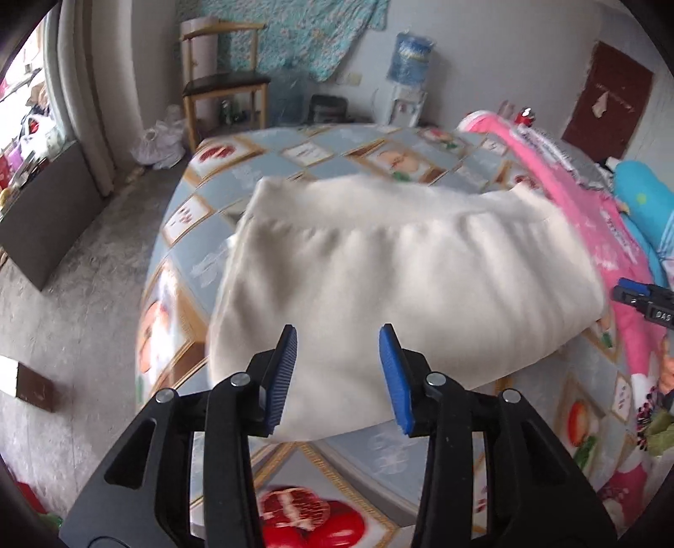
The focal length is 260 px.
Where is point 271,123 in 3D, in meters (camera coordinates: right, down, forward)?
(-0.443, -0.960, 1.484)

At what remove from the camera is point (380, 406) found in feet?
0.486

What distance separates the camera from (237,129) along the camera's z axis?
1.390 meters

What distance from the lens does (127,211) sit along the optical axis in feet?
2.842

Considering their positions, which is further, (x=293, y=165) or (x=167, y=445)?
(x=293, y=165)

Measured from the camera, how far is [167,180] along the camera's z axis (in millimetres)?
1015

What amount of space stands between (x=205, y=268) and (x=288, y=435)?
163mm

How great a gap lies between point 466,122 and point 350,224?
73.0 centimetres

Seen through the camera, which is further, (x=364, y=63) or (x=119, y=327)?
(x=364, y=63)

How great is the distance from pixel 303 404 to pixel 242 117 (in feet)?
5.973

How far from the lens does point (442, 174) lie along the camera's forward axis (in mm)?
389

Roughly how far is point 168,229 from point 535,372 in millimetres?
441

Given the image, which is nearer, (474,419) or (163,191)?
(474,419)

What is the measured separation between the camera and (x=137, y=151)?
0.958 meters

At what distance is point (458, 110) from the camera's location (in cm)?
171.2

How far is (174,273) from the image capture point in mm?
217

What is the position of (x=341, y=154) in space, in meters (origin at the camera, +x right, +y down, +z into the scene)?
(0.005, -0.178, 0.378)

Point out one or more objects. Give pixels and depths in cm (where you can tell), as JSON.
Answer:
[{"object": "grey panel", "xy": [45, 210]}, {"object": "cream garment", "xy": [399, 277], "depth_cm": 20.6}, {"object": "water dispenser", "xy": [410, 84]}, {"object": "plastic bag", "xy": [159, 143], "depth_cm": 100.6}, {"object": "wooden chair", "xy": [223, 84], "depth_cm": 85.2}, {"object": "fruit-patterned tablecloth", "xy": [202, 253], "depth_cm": 23.1}]
